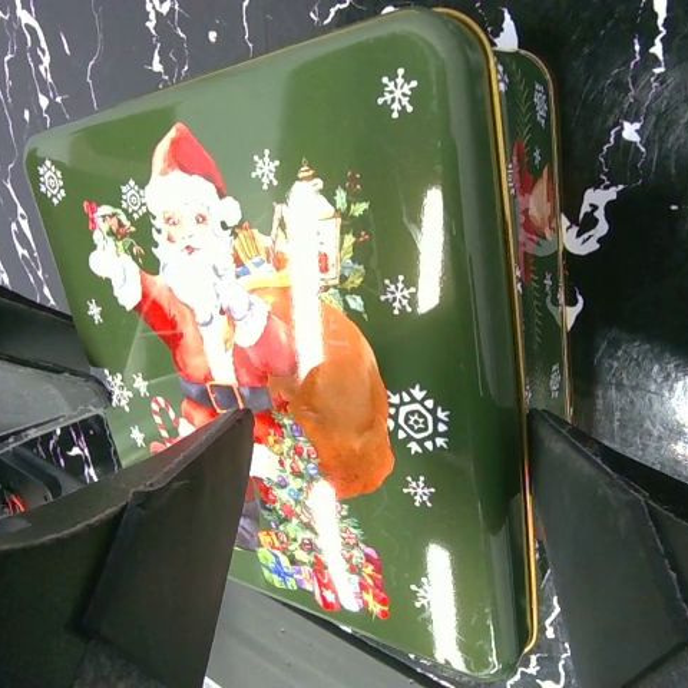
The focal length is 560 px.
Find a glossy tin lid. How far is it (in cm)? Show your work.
Pixel: (277, 228)
Edge pixels: (244, 65), (436, 660)
Size in the image = sqrt((436 - 244)**2 + (660 - 65)**2) = 625 px
Physical size ~ 16.6 cm
Depth = focal length * physical size / size in the image = 560 * 16.6 / 625 = 14.9 cm
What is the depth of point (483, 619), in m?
0.14
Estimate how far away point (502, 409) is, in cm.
13.0
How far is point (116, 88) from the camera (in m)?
0.26
